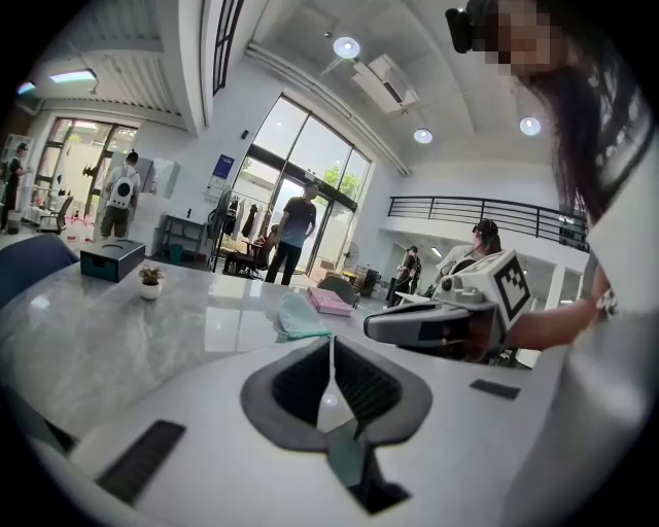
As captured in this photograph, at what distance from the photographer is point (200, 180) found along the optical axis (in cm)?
219.4

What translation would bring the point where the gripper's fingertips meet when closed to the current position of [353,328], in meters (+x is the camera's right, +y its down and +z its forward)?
(0.083, 0.207, 0.450)

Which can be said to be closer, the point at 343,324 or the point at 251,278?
the point at 343,324

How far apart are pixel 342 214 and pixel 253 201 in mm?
2593

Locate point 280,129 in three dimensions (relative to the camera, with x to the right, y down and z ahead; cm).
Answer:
(-117.2, -314.8, 294.4)

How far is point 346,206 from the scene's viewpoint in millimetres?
4577

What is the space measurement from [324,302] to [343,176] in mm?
4564

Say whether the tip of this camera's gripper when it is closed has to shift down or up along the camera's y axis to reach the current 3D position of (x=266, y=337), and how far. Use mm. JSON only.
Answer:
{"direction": "down", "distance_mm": 140}

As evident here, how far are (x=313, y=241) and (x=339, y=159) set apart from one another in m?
2.58

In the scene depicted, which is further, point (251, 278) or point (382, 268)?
point (382, 268)

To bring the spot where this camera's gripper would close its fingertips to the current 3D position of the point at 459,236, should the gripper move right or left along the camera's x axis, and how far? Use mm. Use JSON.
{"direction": "right", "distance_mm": 3264}

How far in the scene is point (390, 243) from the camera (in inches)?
218.64

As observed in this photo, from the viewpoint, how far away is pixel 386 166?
473.9 centimetres

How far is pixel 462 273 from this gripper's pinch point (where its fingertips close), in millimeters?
180

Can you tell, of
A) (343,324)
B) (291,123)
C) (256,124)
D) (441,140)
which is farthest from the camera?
(441,140)

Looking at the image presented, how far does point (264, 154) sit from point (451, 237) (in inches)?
194.96

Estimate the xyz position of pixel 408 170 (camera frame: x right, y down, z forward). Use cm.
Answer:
(280.4, -324.9, 474.3)

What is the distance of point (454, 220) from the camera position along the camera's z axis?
3.40 m

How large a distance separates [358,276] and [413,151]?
5.08 meters

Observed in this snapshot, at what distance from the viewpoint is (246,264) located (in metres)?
2.30

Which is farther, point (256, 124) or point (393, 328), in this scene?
point (256, 124)

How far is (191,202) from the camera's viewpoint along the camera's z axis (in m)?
2.19

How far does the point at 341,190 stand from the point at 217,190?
10.656ft

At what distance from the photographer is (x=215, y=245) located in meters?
2.60

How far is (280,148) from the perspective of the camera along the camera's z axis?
3.10 meters

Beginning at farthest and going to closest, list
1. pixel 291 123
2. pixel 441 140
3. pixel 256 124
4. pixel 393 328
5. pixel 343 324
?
pixel 441 140 > pixel 291 123 > pixel 256 124 > pixel 343 324 > pixel 393 328

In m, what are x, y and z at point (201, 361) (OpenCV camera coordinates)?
(-0.231, 0.182, 0.201)
